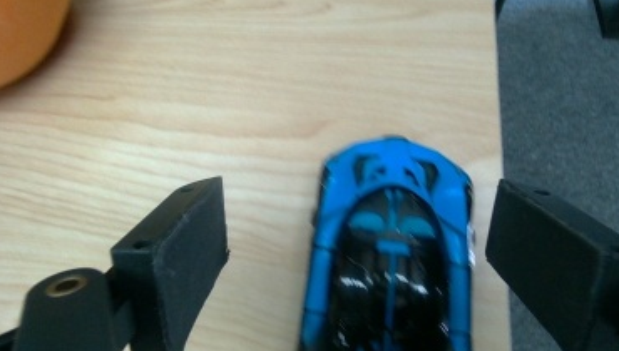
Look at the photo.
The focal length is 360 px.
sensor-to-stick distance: No stick in this image
